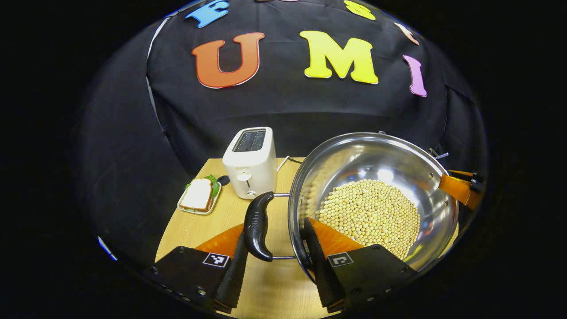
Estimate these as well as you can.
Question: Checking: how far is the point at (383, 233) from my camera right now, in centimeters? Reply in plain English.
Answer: Along the camera's viewing axis, the point at (383, 233) is 13.1 centimeters out.

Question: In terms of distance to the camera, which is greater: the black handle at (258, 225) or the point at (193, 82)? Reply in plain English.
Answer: Comparing the point at (193, 82) and the black handle at (258, 225), the more distant object is the point at (193, 82).

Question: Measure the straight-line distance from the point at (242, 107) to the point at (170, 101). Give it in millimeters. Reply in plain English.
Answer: Taking depth into account, the point at (242, 107) and the point at (170, 101) are 350 millimeters apart.

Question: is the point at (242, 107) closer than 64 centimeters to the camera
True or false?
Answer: True

